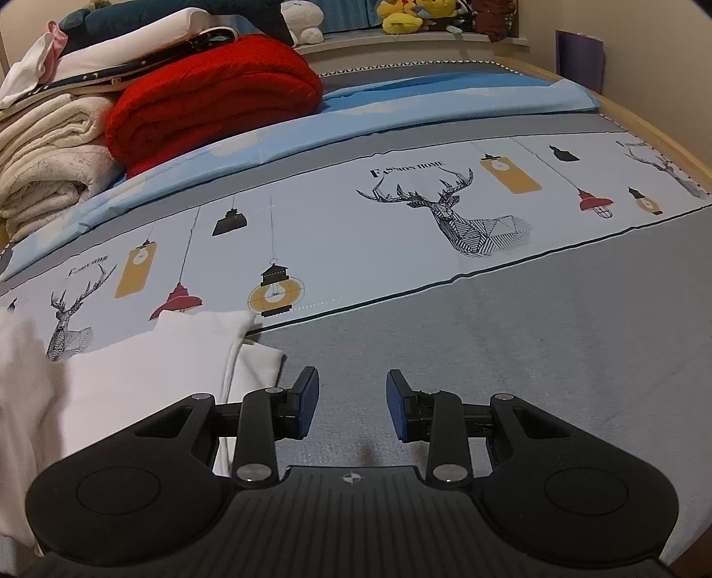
pixel (x=638, y=278) distance to camera	0.303m
the bed @ (x=534, y=338) → pixel (x=201, y=234) length	0.482m
pixel (x=219, y=286)–the printed bedcover @ (x=356, y=230) distance	0.190m
